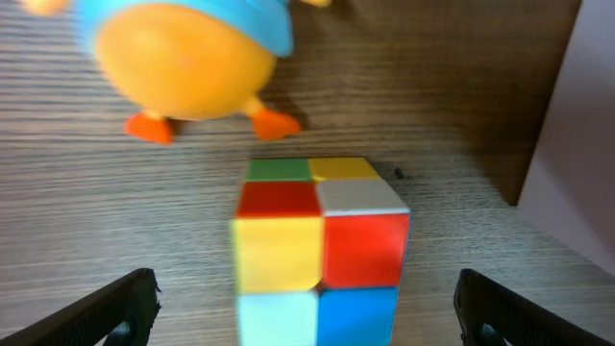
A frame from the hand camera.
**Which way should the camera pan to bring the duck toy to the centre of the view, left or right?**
left

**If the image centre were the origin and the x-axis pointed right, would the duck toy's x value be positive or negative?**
negative

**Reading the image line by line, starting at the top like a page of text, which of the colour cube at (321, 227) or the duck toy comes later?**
the colour cube

